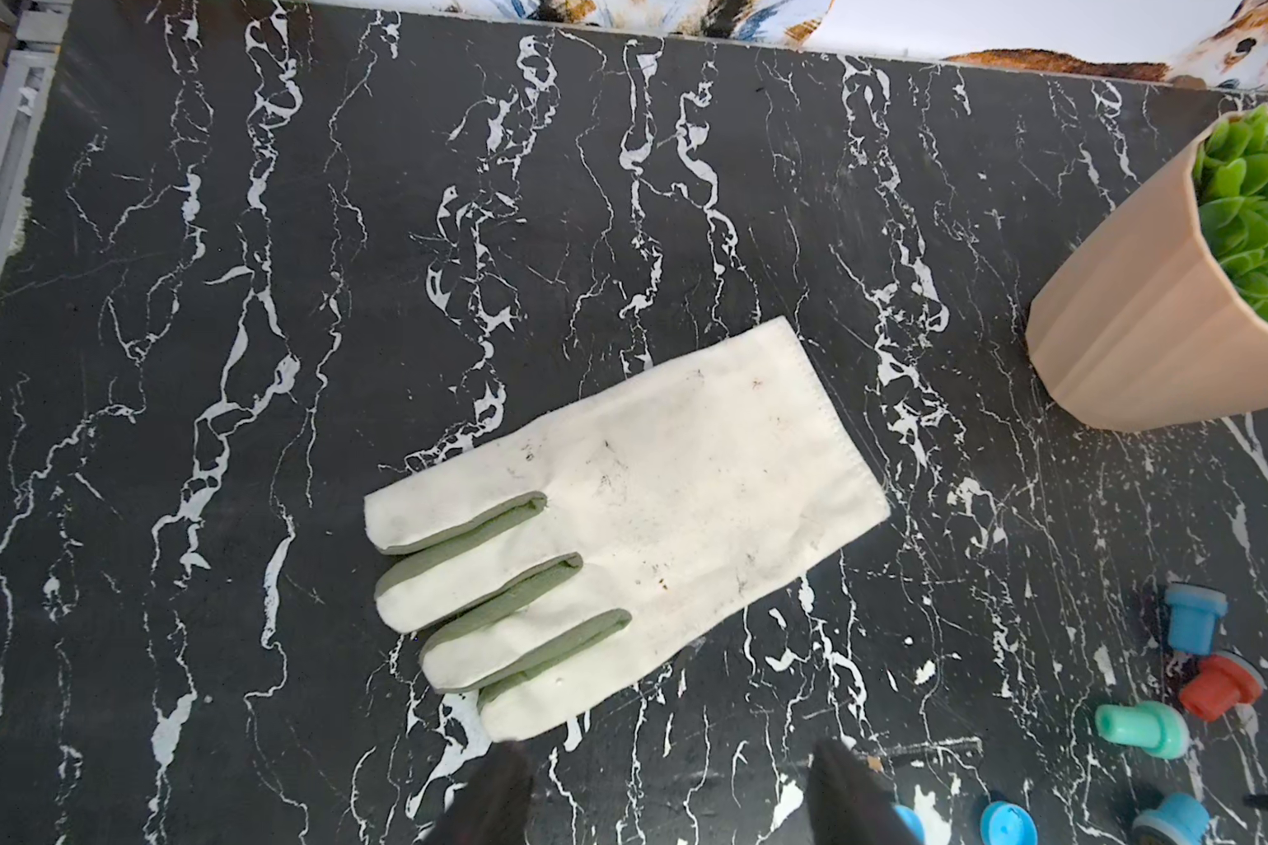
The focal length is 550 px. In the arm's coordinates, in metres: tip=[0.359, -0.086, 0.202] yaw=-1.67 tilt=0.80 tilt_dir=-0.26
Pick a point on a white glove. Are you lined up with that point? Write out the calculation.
White glove: pixel (612, 526)
Going straight down, the gripper lands at: (611, 694)
Error right in the image: about -0.003 m
Error up in the image: about 0.076 m
Image right, in the arm's axes = (cos(yaw), sin(yaw)) = (cos(-1.67), sin(-1.67)) = (-0.099, -0.995)
Image up, in the arm's axes = (-sin(yaw), cos(yaw)) = (0.995, -0.099)
Move = error right * image right + error up * image up = -0.003 * (-0.099, -0.995) + 0.076 * (0.995, -0.099) = (0.076, -0.005) m
New position = tip + move = (0.359, -0.086) + (0.076, -0.005) = (0.435, -0.091) m
Distance to move = sqrt(0.076^2 + (-0.005)^2) = 0.076 m
Lined up (within 0.02 m)? 0.076 >= 0.02, so no
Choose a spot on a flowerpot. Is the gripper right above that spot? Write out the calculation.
Flowerpot: pixel (1150, 348)
Going straight down, the gripper lands at: (611, 694)
Error right in the image: about 0.263 m
Error up in the image: about 0.155 m
Image right, in the arm's axes = (cos(yaw), sin(yaw)) = (cos(-1.67), sin(-1.67)) = (-0.099, -0.995)
Image up, in the arm's axes = (-sin(yaw), cos(yaw)) = (0.995, -0.099)
Move = error right * image right + error up * image up = 0.263 * (-0.099, -0.995) + 0.155 * (0.995, -0.099) = (0.128, -0.277) m
New position = tip + move = (0.359, -0.086) + (0.128, -0.277) = (0.487, -0.363) m
Distance to move = sqrt(0.128^2 + (-0.277)^2) = 0.305 m
Lined up (within 0.02 m)? 0.305 >= 0.02, so no
